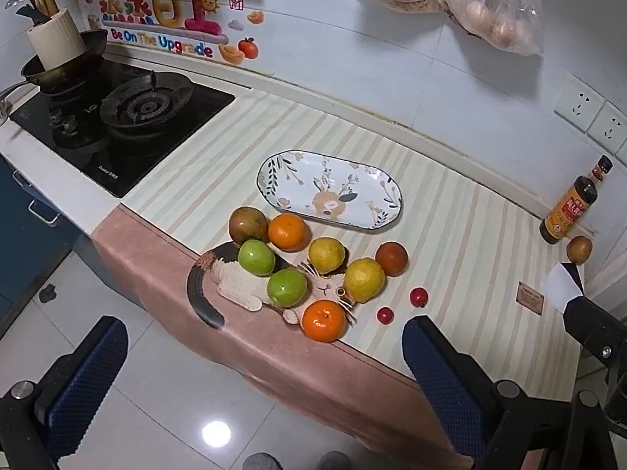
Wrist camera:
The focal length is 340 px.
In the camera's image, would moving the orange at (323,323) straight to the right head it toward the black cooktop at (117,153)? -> no
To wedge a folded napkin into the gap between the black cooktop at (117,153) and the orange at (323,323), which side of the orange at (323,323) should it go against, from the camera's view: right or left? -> left
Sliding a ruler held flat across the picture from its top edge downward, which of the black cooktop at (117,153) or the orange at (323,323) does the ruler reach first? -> the black cooktop
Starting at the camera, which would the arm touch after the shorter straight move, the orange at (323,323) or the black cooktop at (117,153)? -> the orange
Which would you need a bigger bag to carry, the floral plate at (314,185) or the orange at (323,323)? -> the floral plate
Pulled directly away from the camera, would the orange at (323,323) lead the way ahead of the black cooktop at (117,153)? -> no
